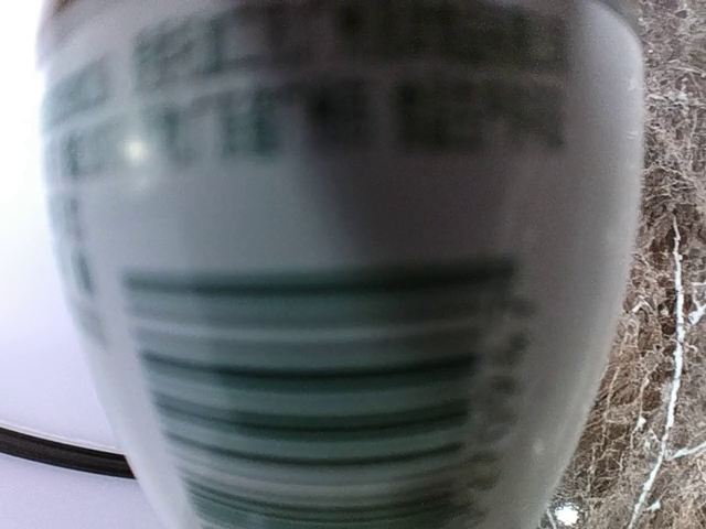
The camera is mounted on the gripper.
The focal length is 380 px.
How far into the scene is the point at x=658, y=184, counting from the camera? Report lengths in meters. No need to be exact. 0.26 m.
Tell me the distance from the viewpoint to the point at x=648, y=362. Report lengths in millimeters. 228 mm.
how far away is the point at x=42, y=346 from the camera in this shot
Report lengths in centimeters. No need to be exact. 41 cm.
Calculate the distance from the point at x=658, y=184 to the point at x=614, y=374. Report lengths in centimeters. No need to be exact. 18 cm.
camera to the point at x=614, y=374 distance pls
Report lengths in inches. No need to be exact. 10 in.
